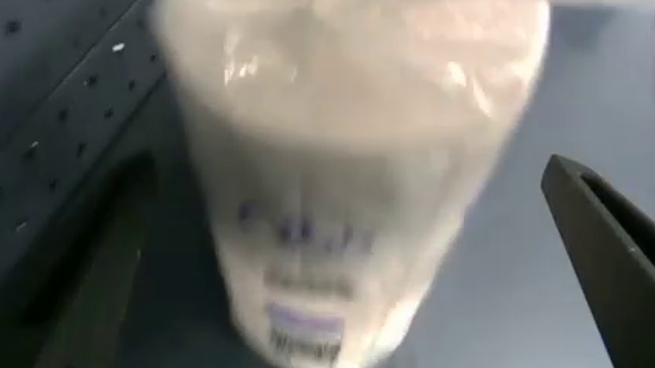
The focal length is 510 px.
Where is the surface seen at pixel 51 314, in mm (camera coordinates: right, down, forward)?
(-43, 20, 77)

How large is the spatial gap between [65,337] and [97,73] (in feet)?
0.679

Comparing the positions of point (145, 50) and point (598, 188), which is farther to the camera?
point (145, 50)

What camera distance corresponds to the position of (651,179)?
246 mm

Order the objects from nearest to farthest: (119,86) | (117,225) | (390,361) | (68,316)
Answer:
(68,316)
(117,225)
(390,361)
(119,86)

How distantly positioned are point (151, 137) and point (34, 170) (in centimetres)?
6.5

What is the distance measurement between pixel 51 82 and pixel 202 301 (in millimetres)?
121

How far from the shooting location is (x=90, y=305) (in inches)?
3.36

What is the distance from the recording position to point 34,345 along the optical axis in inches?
2.77

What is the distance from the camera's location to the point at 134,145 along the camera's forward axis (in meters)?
0.275

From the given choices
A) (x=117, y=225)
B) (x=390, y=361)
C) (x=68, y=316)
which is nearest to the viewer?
(x=68, y=316)

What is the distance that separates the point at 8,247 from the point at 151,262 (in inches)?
2.43

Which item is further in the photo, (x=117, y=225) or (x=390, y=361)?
(x=390, y=361)

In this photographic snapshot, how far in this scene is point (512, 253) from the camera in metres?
0.226

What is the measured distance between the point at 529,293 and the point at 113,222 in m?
0.176

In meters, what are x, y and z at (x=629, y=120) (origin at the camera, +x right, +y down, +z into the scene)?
(0.155, -0.033, 0.265)

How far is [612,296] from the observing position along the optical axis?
0.097 metres

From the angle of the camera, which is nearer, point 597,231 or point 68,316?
point 68,316

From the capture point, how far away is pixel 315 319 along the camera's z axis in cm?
14.2

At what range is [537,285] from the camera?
8.51 inches

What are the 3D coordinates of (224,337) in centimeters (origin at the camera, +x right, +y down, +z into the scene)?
(-4.5, 6.6, 21.8)

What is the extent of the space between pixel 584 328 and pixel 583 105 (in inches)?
4.86

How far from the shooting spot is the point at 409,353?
0.207 metres
